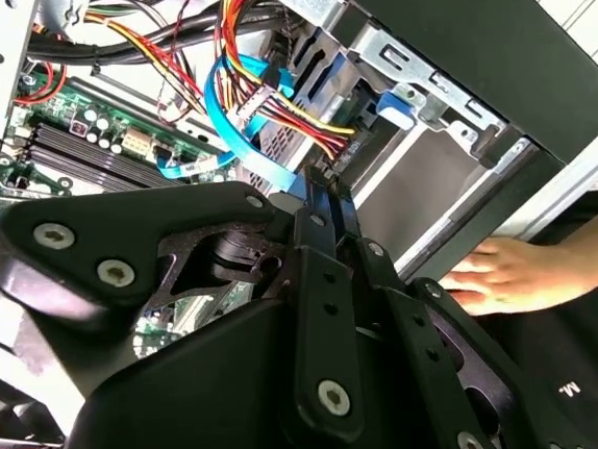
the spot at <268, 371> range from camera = 0.073 m
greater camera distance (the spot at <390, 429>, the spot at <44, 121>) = the spot at <44, 121>
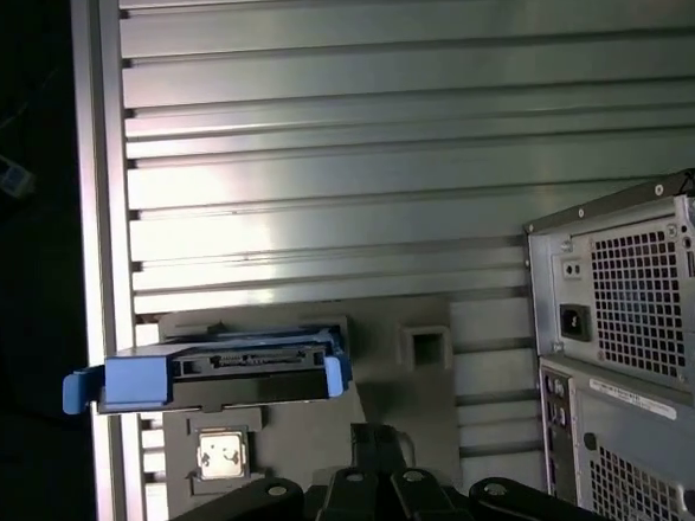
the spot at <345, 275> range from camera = 0.361 m
